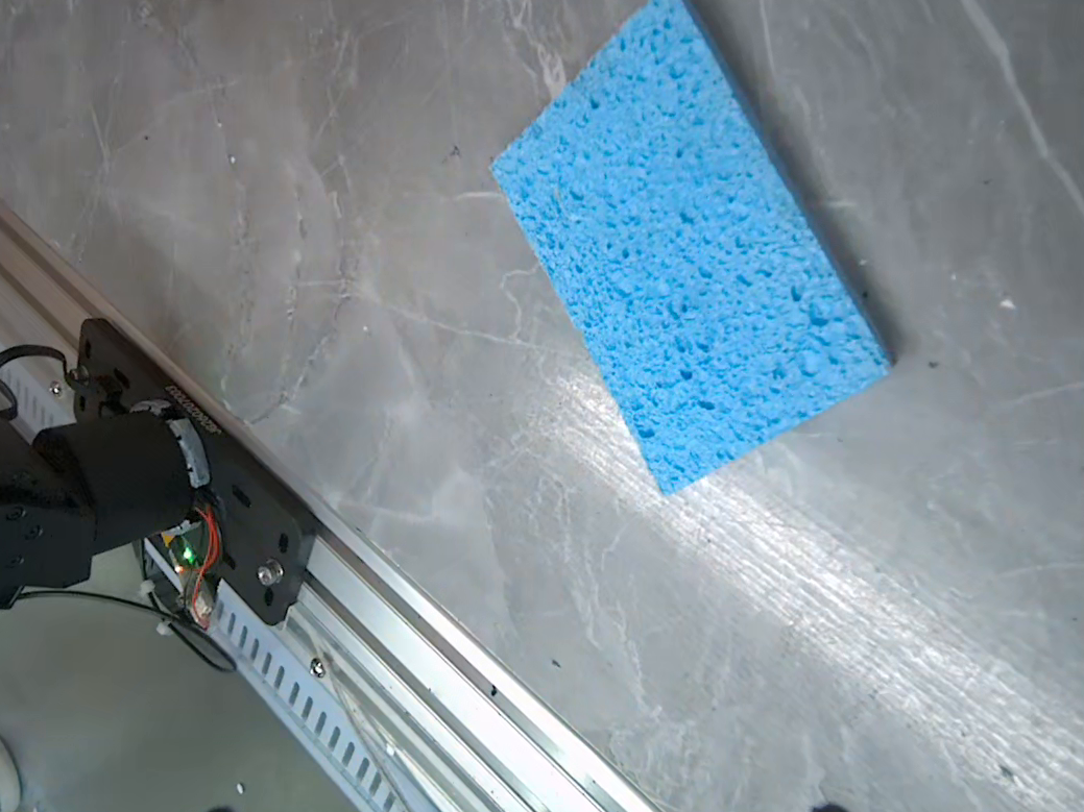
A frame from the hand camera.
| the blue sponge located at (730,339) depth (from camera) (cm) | 21 |
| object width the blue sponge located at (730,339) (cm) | 7 |
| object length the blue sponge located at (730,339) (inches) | 5 |
